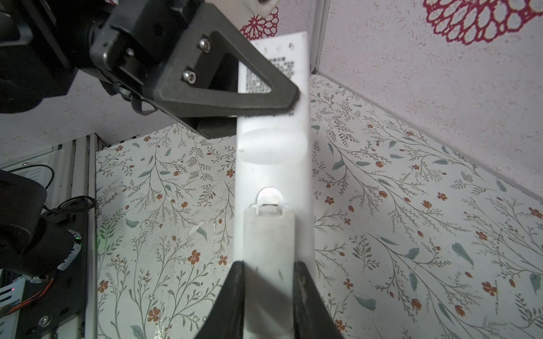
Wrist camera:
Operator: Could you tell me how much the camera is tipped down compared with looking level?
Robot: ~49 degrees.
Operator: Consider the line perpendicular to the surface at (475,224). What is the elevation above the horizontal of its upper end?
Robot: ~90 degrees.
